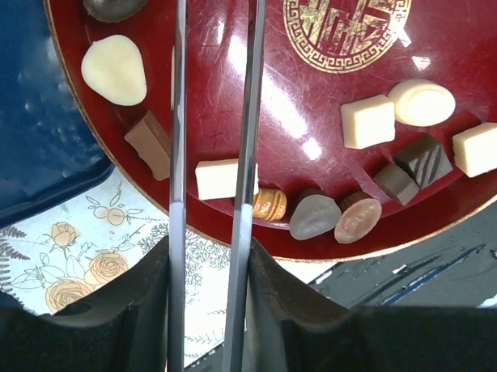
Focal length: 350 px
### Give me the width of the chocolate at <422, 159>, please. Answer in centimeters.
Something like 2.5 cm.

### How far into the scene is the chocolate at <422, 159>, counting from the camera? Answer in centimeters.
I'd estimate 21.2 cm.

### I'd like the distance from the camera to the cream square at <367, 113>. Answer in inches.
7.8 in or so.

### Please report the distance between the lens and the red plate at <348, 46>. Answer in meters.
That's 0.194 m.

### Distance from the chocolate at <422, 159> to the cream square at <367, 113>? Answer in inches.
My estimate is 1.9 in.

